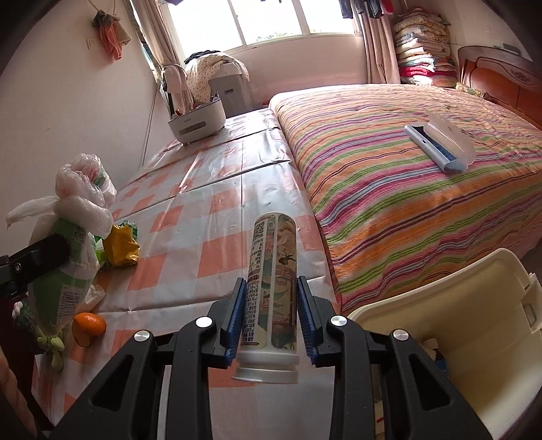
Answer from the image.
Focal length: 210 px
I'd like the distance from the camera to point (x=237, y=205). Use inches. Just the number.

11.2

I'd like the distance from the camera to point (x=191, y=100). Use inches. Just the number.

55.6

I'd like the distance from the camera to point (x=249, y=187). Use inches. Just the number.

12.4

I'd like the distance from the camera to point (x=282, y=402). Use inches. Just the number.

4.1

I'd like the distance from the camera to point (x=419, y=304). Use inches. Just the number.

5.0

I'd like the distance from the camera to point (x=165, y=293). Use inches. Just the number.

7.9

